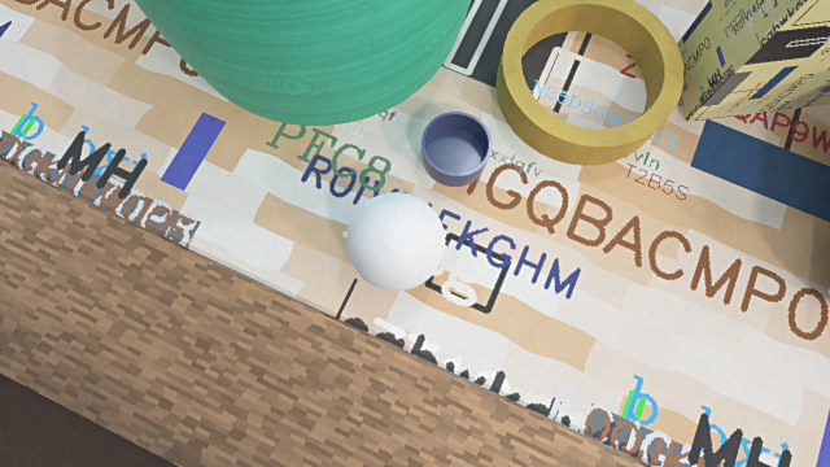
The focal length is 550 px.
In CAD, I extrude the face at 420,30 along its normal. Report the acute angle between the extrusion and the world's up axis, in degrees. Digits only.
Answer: 88
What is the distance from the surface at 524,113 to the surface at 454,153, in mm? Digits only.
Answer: 43
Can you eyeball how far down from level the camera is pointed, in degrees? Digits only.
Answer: 74
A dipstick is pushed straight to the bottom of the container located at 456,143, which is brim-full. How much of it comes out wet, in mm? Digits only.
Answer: 16
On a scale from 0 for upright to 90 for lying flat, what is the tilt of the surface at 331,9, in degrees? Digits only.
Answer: 0
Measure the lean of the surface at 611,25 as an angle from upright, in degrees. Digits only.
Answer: 0
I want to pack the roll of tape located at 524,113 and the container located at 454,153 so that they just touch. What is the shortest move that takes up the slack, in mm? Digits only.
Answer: 18
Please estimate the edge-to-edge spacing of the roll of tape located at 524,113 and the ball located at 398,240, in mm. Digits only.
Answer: 71
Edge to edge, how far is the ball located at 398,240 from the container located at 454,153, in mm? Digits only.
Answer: 21
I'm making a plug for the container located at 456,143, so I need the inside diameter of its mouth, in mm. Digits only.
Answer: 34
